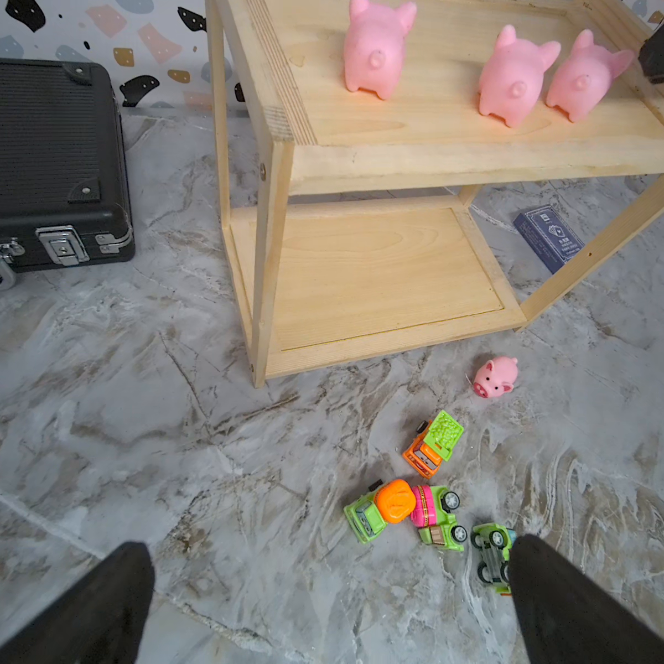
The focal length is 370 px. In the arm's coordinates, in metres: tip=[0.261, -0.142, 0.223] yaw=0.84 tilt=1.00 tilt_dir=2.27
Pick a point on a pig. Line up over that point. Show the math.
Pig: at (374, 45)
Where the gripper would land: (266, 567)
Gap right in the picture ~ 0.015 m
Gap up in the picture ~ 0.195 m
Picture right, in the arm's axes = (cos(yaw), sin(yaw)) = (cos(0.84), sin(0.84)) = (0.667, 0.745)
Picture up, in the arm's axes = (-sin(yaw), cos(yaw)) = (-0.745, 0.667)
Move = gap right * picture right + gap up * picture up = 0.015 * (0.667, 0.745) + 0.195 * (-0.745, 0.667) = (-0.135, 0.141) m
Target = tip + move = (0.261, -0.142) + (-0.135, 0.141) = (0.126, -0.001) m
Distance to move = sqrt((-0.135)**2 + 0.141**2) = 0.195 m
Lined up already (within 0.02 m)? 0.195 >= 0.02, so no
